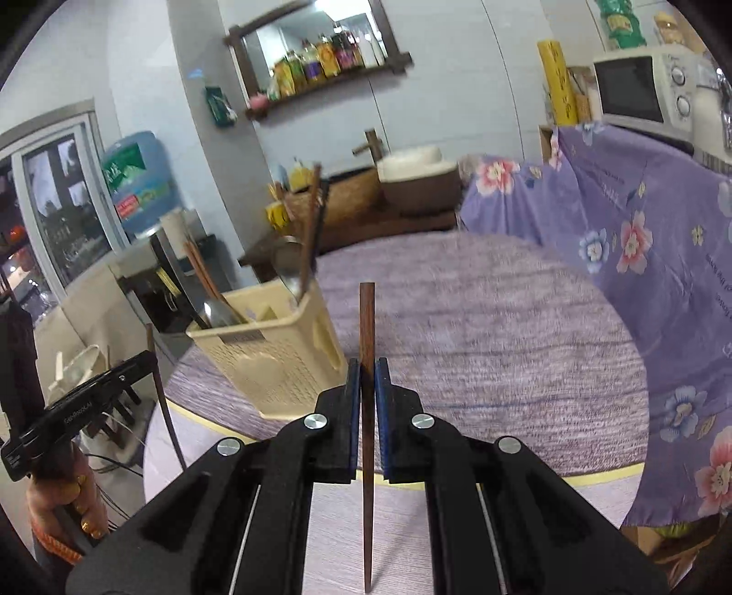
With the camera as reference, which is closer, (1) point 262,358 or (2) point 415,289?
(1) point 262,358

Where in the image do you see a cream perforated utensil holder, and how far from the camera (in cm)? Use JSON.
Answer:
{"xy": [275, 353], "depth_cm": 24.0}

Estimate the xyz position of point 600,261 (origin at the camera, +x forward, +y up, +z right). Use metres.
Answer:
(0.606, 0.099, 0.679)

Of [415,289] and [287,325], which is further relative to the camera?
[415,289]

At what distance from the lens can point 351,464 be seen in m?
0.064

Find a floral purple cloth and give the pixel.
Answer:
[641,220]

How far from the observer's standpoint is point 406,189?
2.397 feet

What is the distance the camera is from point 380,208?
0.932m

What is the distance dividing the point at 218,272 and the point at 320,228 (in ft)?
3.403

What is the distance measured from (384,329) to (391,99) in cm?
103.4

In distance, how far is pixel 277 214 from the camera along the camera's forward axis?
45.89 inches

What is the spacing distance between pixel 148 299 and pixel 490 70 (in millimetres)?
1726

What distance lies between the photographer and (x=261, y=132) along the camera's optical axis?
1121 mm

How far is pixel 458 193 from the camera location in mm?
754

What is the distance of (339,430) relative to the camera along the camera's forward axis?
74mm

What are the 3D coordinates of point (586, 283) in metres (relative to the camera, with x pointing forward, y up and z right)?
(0.339, 0.018, 0.341)

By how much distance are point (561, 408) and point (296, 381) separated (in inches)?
10.65

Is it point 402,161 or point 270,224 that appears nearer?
point 402,161

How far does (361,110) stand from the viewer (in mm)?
1016
